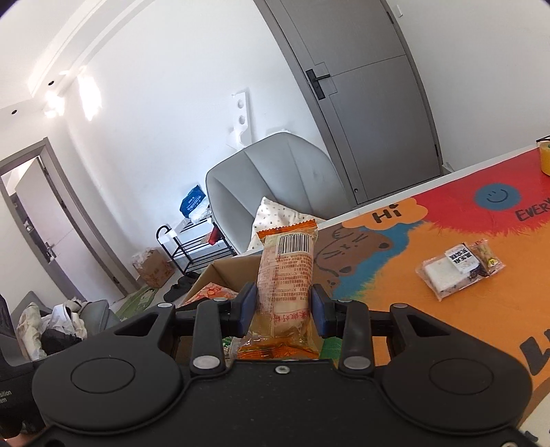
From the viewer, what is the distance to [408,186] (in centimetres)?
187.7

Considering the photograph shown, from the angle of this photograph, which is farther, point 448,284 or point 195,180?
point 195,180

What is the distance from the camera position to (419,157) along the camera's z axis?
1749mm

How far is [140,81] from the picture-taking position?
63.84 inches

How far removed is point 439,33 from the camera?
0.878m

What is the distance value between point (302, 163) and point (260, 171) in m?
0.155

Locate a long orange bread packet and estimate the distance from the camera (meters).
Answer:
(287,275), 0.143 meters

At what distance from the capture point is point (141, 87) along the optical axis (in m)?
1.649

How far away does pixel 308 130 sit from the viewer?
5.749ft

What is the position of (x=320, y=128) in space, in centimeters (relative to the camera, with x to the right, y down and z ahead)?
(26.8, -70.0, 172.9)

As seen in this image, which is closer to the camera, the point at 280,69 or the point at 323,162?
the point at 323,162

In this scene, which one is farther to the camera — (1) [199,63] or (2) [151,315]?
(1) [199,63]

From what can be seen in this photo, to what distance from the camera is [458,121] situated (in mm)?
1208

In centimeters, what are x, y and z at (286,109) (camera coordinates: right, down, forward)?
(2.5, -83.2, 169.1)

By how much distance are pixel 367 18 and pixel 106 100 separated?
2.243m

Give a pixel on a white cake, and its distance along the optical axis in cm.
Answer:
(454, 272), 24.3 cm

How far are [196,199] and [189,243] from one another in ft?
1.654

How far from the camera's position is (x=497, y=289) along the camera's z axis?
0.695 ft

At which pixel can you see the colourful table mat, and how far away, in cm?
(487, 316), 19.7 cm

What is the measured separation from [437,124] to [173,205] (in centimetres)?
229.7
